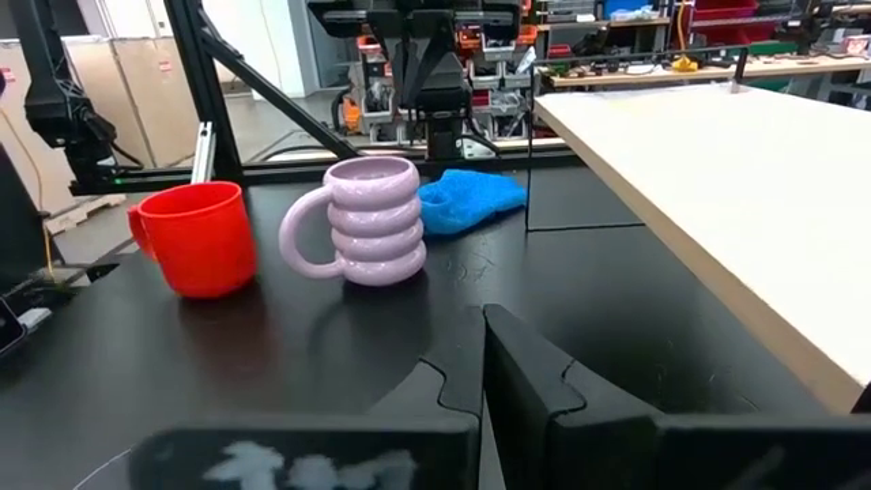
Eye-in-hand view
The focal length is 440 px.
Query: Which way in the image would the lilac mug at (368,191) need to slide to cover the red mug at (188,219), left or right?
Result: left
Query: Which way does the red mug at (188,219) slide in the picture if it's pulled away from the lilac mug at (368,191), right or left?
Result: left
